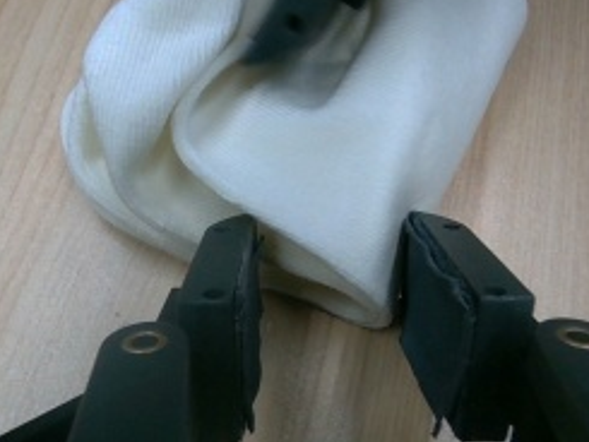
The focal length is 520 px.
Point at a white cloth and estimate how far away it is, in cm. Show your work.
Location: (313, 142)
Edge pixels: (100, 26), (458, 161)
Apparent size = √((458 − 100)² + (161 − 26)²) = 383 px
Physical size ≈ 6.8 cm
Depth = focal length × physical size / apparent size = 520 × 6.8 / 383 = 9.2 cm
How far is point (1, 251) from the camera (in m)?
0.117
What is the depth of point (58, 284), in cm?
11.3
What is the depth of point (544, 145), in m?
0.127
